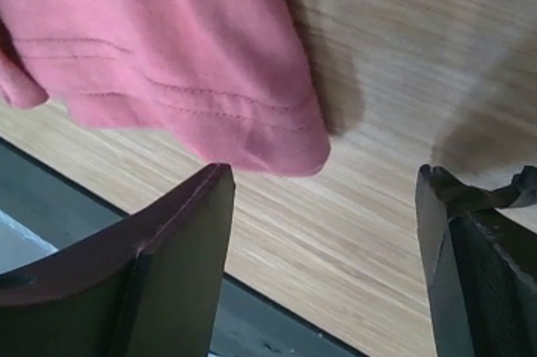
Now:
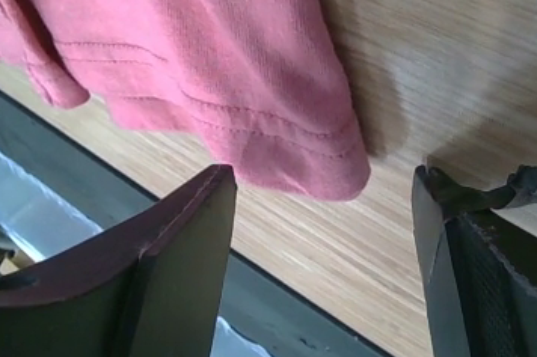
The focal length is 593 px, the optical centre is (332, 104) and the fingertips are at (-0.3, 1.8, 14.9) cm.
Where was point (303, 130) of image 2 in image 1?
[264, 106]
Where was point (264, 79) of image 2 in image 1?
[227, 56]
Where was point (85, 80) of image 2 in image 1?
[44, 79]
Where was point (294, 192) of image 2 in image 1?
[257, 169]
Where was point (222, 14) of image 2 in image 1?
out of view
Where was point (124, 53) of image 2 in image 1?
[85, 48]
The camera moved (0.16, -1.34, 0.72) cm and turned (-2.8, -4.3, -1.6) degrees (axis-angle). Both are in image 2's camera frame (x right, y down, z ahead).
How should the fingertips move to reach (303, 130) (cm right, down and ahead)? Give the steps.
Same point in image 1: (264, 106)
Lens distortion: small
Corrected for the turn = (264, 106) rotated by (2.8, 4.3, 1.6) degrees = (309, 76)
Parallax in y = 76 − 130 = -54 px
Pixels from centre = 76 − 104 = -28 px
Depth = (focal length × move down − pixels from centre × move ahead) ÷ parallax = (593 × (-1.34) − (-28) × 0.72) ÷ (-54) = (-794.62 − (-20.16)) ÷ (-54) = -774.46 ÷ (-54) = 14.3 cm
Right of the camera = (x − centre x) × depth ÷ focal length = (303 − 332) × 14.3 ÷ 593 = -0.7 cm
Down from the camera = (y − centre y) × depth ÷ focal length = (130 − 104) × 14.3 ÷ 593 = 0.6 cm
From the fingertips = (right, down, depth) − fingertips = (-0.7, 0.6, 14.3) − (-0.3, 1.8, 14.9) = (-0.4, -1.2, -0.6) cm
Is that point where the fingertips would close? maybe
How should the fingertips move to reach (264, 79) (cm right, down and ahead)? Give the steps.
Same point in image 1: (227, 56)
Lens distortion: small
Corrected for the turn = (227, 56) rotated by (2.8, 4.3, 1.6) degrees = (274, 25)
Parallax in y = 25 − 79 = -54 px
Pixels from centre = 25 − 104 = -79 px
Depth = (focal length × move down − pixels from centre × move ahead) ÷ parallax = (593 × (-1.34) − (-79) × 0.72) ÷ (-54) = (-794.62 − (-56.88)) ÷ (-54) = -737.74 ÷ (-54) = 13.7 cm
Right of the camera = (x − centre x) × depth ÷ focal length = (264 − 332) × 13.7 ÷ 593 = -1.6 cm
Down from the camera = (y − centre y) × depth ÷ focal length = (79 − 104) × 13.7 ÷ 593 = -0.6 cm
From the fingertips = (right, down, depth) − fingertips = (-1.6, -0.6, 13.7) − (-0.3, 1.8, 14.9) = (-1.3, -2.4, -1.2) cm
Is that point where the fingertips would close? no
